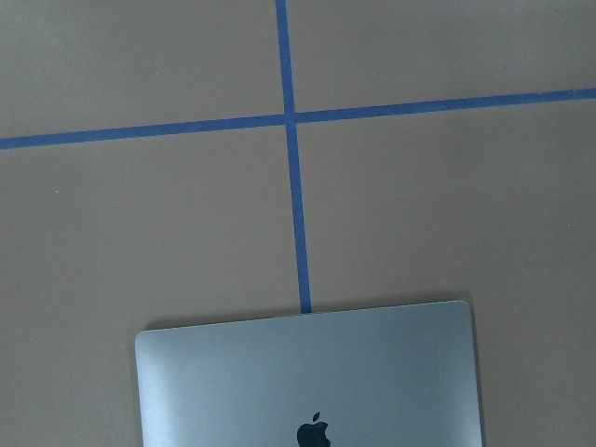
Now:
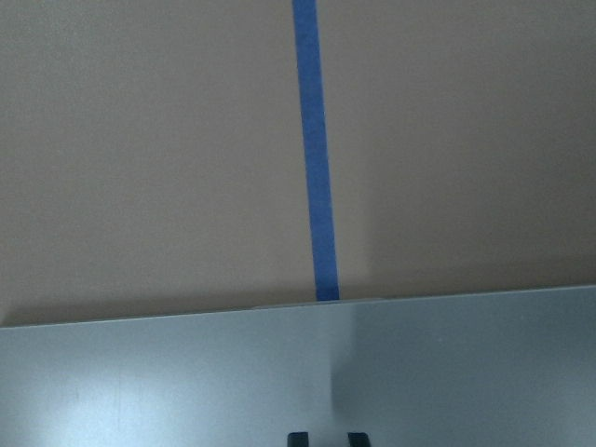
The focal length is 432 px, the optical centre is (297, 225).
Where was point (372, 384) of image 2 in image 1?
[327, 351]
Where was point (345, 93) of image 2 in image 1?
[314, 215]
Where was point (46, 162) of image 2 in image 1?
[165, 246]
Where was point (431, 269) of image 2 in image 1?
[354, 297]
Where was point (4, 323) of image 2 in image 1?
[140, 328]
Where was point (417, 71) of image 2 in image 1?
[347, 206]
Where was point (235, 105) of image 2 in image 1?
[262, 220]
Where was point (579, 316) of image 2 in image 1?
[417, 317]
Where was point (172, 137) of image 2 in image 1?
[231, 234]
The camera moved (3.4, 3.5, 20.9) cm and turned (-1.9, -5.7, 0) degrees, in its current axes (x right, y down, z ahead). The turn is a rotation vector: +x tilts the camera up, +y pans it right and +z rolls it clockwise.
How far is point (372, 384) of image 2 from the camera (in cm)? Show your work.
In image 1: (327, 351)
Lens distortion: small
With the camera's turn undone = (327, 351) rotated by (1.9, 5.7, 0) degrees = (370, 337)
Parallax in y = 337 - 384 = -47 px
Pixels from centre = 337 - 225 = 112 px
Depth = (focal length * move down - pixels from centre * move ahead) / parallax = (432 * 3.5 - 112 * 20.9) / (-47) = (1512 - 2340.8) / (-47) = -828.8 / (-47) = 17.6 cm
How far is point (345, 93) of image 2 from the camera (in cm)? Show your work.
In image 1: (314, 215)
Lens distortion: small
With the camera's turn undone = (314, 215) rotated by (1.9, 5.7, 0) degrees = (357, 200)
Parallax in y = 200 - 93 = 107 px
Pixels from centre = 200 - 225 = -25 px
Depth = (focal length * move down - pixels from centre * move ahead) / parallax = (432 * 3.5 - (-25) * 20.9) / 107 = (1512 - (-522.5)) / 107 = 2034.5 / 107 = 19.0 cm
